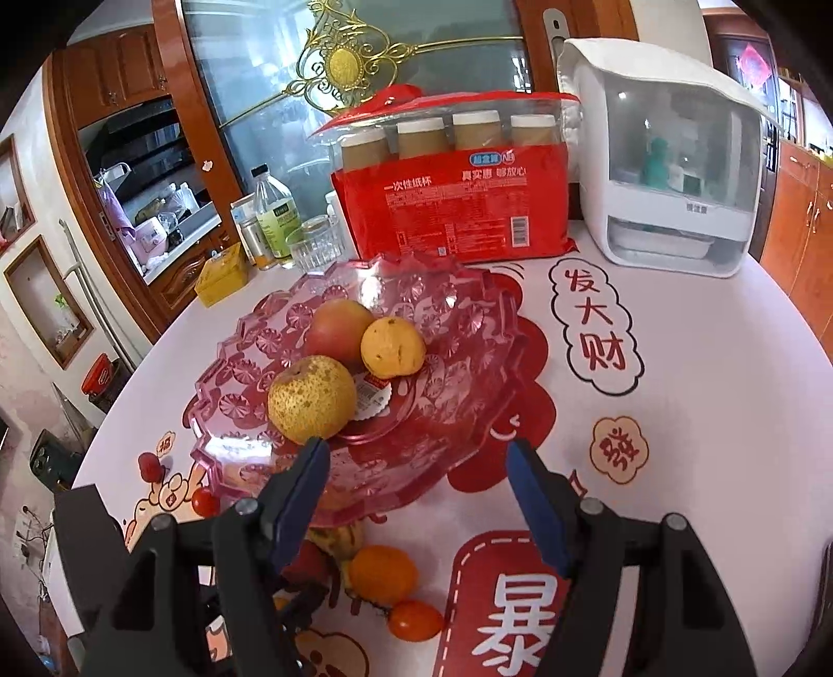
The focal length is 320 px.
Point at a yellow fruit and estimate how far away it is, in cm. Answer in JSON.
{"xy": [393, 347], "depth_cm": 24.8}
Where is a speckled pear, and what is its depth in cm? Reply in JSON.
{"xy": [312, 403], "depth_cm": 21.3}
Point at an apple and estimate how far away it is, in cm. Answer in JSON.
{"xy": [339, 328], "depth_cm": 26.4}
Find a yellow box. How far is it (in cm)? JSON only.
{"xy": [221, 281], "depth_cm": 51.0}
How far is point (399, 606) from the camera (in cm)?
13.7
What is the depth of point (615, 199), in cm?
27.2
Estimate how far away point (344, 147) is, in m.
0.304
